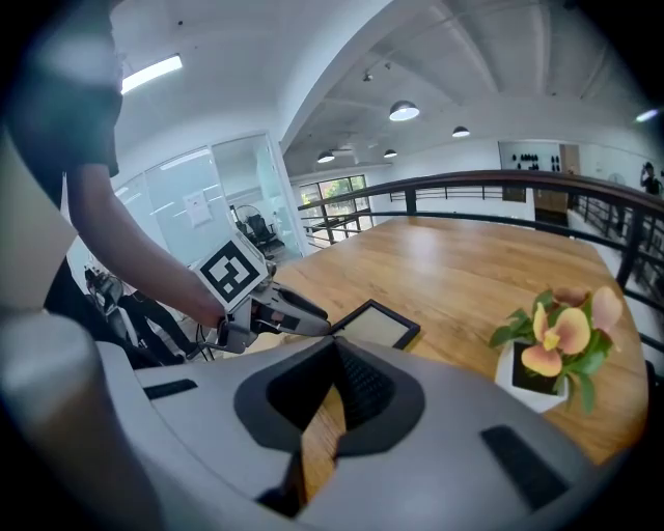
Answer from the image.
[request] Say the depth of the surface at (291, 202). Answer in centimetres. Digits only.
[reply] 247.5
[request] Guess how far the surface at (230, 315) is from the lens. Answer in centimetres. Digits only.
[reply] 15.6
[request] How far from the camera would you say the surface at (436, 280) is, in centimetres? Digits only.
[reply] 31.4
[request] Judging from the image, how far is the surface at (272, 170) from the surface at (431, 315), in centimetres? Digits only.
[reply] 292.3
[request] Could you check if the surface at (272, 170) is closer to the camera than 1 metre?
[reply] No
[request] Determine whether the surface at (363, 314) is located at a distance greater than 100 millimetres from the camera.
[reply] Yes
